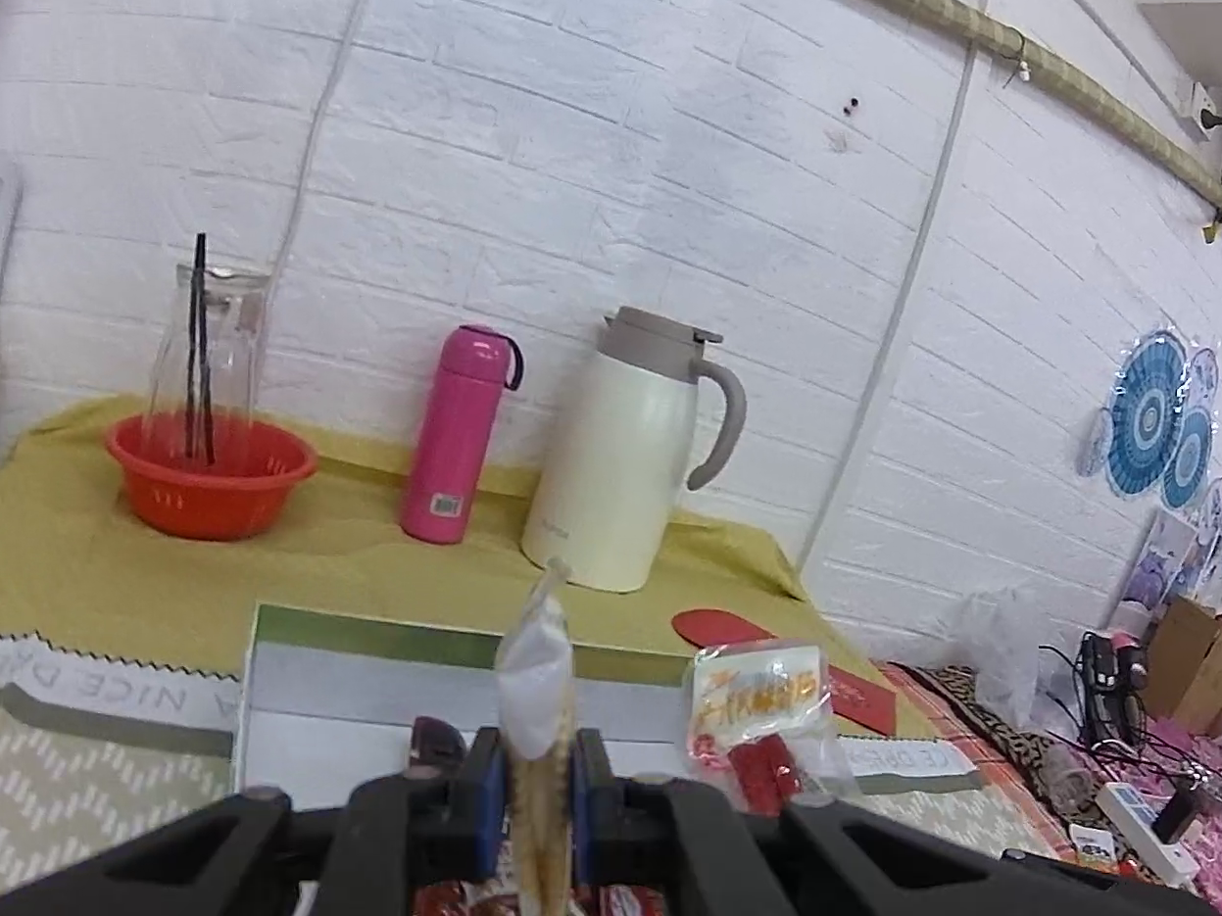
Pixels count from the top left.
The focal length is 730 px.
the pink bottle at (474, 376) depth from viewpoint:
62.3 cm
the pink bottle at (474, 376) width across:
6.1 cm
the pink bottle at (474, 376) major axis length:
20.1 cm
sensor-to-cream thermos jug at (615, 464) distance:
65.2 cm
